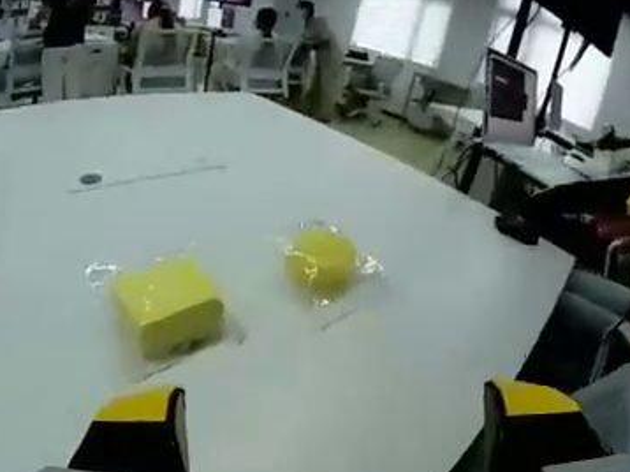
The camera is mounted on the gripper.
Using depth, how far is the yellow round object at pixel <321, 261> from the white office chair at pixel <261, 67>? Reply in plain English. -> The white office chair at pixel <261, 67> lies at a distance from the yellow round object at pixel <321, 261> of about 309.2 cm.
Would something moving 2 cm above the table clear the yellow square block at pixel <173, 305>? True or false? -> False.
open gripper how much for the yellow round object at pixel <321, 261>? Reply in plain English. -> A gripper closing on the yellow round object at pixel <321, 261> needs an opening of about 8.0 cm.
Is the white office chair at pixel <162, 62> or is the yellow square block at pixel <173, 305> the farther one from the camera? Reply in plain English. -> Between the white office chair at pixel <162, 62> and the yellow square block at pixel <173, 305>, the object deeper in the scene is the white office chair.
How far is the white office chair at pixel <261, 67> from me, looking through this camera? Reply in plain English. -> Along the camera's viewing axis, the white office chair at pixel <261, 67> is 309.8 cm out.
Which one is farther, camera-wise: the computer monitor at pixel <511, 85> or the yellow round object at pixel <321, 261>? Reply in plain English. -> Of the computer monitor at pixel <511, 85> and the yellow round object at pixel <321, 261>, the one sitting further away is the computer monitor.
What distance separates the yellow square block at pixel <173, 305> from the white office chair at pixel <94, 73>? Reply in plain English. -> Measured point to point, the yellow square block at pixel <173, 305> and the white office chair at pixel <94, 73> are 302.5 cm apart.
